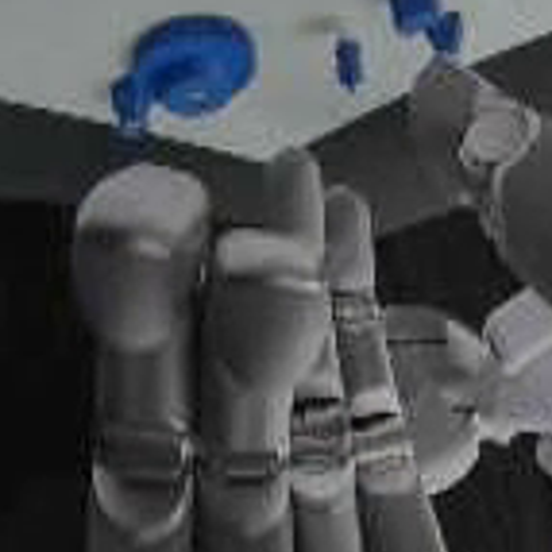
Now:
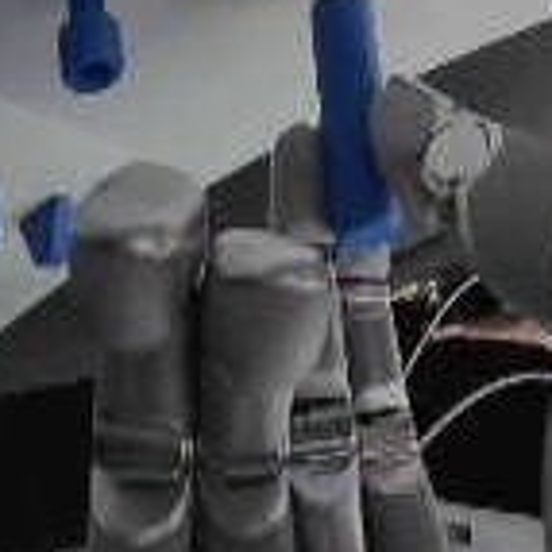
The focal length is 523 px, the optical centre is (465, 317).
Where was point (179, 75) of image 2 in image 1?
out of view
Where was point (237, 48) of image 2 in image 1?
out of view
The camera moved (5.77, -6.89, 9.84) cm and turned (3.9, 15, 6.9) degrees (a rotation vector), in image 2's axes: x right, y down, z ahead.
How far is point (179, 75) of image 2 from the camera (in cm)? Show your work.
In image 1: out of view, so can't triangulate
Estimated depth: about 13.5 cm
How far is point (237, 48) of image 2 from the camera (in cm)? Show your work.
In image 1: out of view, so can't triangulate
Estimated depth: about 13.9 cm
